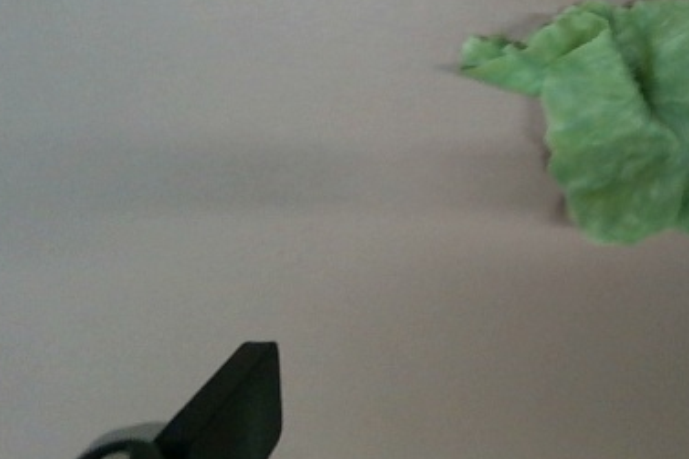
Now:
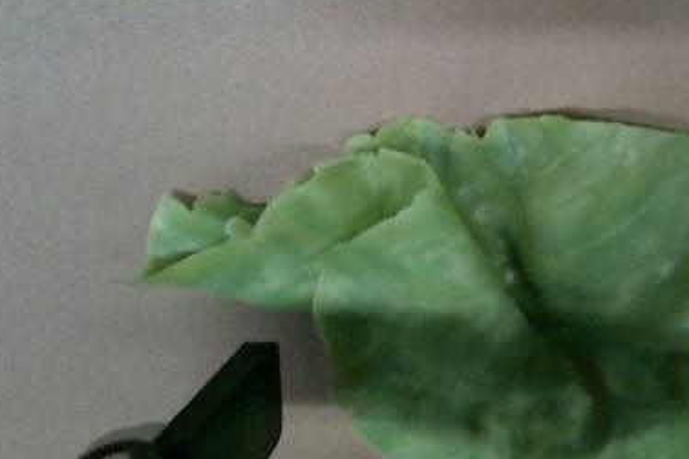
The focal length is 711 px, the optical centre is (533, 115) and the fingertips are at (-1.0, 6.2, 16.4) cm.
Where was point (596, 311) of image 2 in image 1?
[681, 100]
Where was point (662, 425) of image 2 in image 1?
out of view
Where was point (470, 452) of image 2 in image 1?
[612, 177]
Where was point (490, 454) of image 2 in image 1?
[622, 177]
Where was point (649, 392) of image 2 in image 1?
out of view
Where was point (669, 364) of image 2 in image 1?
out of view
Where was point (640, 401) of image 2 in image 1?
out of view
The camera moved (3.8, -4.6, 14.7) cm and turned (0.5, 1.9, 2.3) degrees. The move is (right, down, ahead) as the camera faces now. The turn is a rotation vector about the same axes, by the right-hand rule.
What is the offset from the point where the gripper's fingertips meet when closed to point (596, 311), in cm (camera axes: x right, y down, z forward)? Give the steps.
In image 1: (681, 100)
Lens distortion: small
Corrected for the turn = (681, 100) rotated by (-0.5, -1.9, -2.3) degrees = (656, 101)
Parallax in y = 101 − 311 = -210 px
Pixels from centre = 101 − 115 = -14 px
Depth = (focal length × move down − pixels from centre × move ahead) / parallax = (711 × (-4.6) − (-14) × 14.7) / (-210) = (-3270.6 − (-205.8)) / (-210) = -3064.8 / (-210) = 14.6 cm
Right of the camera = (x − centre x) × depth / focal length = (596 − 533) × 14.6 / 711 = 1.3 cm
Down from the camera = (y − centre y) × depth / focal length = (311 − 115) × 14.6 / 711 = 4.0 cm
From the fingertips = (right, down, depth) − fingertips = (1.3, 4.0, 14.6) − (-1.0, 6.2, 16.4) = (2.3, -2.2, -1.8) cm
Between the fingers? no
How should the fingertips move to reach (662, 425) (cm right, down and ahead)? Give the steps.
In image 1: out of view, so can't triangulate
Depth ≈ 15.4 cm
Right of the camera = (x − centre x) × depth / focal length = (662 − 533) × 15.4 / 711 = 2.8 cm
Down from the camera = (y − centre y) × depth / focal length = (425 − 115) × 15.4 / 711 = 6.7 cm
From the fingertips = (right, down, depth) − fingertips = (2.8, 6.7, 15.4) − (-1.0, 6.2, 16.4) = (3.8, 0.5, -1.0) cm
Between the fingers? maybe
